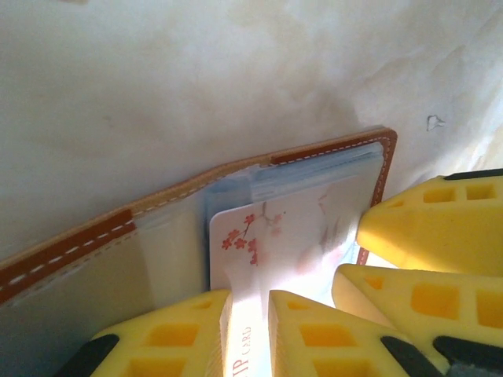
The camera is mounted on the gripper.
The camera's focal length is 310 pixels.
Query: Give me the fingertip distance to the pale card near <291, 236>.
1: 2.5 cm
2: 5.2 cm
3: 7.5 cm
4: 3.6 cm
Result: 1
